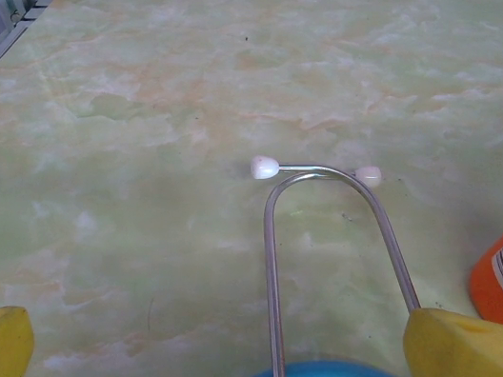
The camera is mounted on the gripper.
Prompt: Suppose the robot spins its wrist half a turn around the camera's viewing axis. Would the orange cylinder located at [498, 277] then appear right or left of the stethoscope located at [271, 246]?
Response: Left.

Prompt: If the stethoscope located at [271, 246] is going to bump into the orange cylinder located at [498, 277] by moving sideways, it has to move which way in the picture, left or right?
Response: Right.

